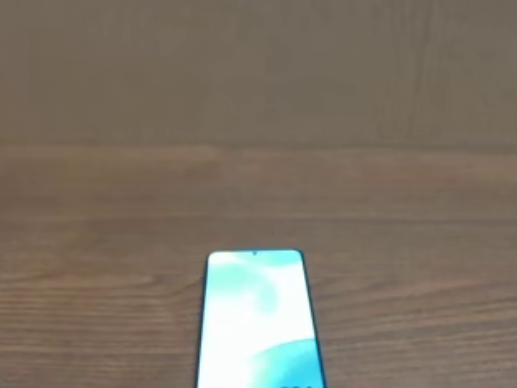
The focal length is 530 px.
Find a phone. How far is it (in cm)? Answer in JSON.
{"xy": [259, 372], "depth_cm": 30.9}
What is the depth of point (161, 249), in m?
0.429
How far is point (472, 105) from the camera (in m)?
0.597
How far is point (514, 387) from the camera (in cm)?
31.1
